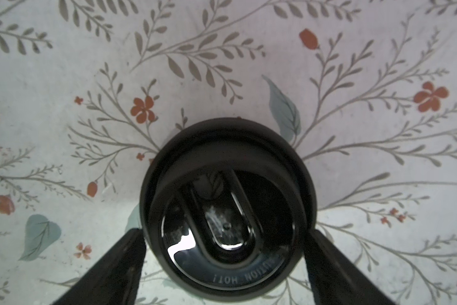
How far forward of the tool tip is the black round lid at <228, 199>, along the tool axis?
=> 0.3 in
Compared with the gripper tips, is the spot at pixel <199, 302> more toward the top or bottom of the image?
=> bottom
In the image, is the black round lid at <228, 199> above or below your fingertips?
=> above
